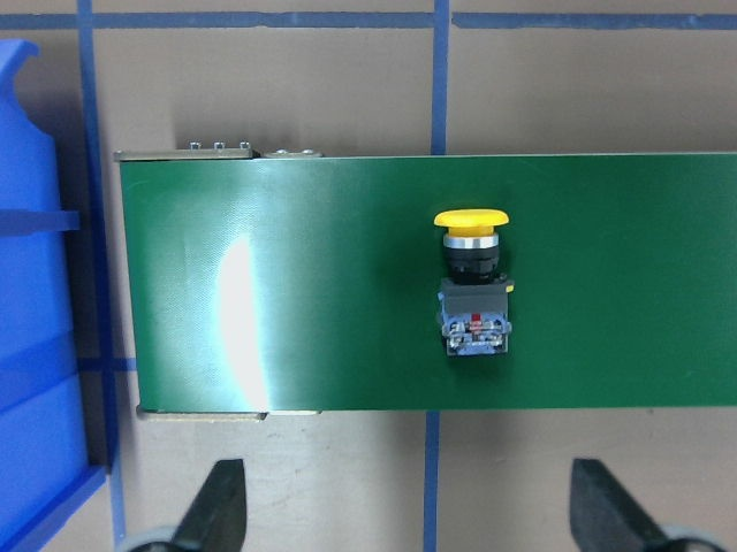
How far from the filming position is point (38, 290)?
344 millimetres

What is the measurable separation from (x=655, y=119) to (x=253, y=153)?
0.270 m

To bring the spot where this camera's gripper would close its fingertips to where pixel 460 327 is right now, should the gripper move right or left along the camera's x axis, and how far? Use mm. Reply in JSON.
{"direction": "right", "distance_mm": 36}

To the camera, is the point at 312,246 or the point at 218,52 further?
the point at 218,52

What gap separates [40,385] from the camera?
34.5 cm

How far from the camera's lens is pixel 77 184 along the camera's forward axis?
37.4 cm

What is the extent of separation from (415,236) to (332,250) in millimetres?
49

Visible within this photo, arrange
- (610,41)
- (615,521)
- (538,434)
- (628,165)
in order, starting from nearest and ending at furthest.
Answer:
1. (615,521)
2. (628,165)
3. (610,41)
4. (538,434)

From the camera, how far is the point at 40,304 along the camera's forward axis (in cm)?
34.6

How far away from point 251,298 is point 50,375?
15.9 cm

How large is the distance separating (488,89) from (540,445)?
260 mm

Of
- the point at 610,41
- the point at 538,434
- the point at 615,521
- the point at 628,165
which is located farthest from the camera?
the point at 538,434

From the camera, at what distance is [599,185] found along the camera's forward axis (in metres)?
0.301

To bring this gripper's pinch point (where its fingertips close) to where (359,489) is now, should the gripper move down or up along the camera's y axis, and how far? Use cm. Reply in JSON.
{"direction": "down", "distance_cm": 10.2}

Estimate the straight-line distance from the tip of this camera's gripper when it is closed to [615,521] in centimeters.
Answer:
5.9

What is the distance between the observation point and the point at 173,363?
12.59 inches

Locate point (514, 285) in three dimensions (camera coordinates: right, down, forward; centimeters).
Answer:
(8.3, 0.4, 31.0)

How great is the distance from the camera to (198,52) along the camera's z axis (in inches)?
14.18

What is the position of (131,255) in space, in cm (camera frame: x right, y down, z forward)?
(-14.0, -1.3, 31.2)

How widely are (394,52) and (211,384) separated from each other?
0.246m

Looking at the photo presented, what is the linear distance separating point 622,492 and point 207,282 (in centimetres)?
24.9

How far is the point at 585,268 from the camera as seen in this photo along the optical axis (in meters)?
0.309

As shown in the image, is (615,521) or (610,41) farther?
(610,41)

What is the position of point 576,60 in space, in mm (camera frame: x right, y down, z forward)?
(138, -147, 359)

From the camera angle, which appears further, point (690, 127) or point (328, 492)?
point (328, 492)

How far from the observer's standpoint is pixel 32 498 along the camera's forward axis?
0.332 meters

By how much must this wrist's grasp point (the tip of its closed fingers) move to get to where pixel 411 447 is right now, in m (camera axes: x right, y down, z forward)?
(0.017, 0.069, 0.238)
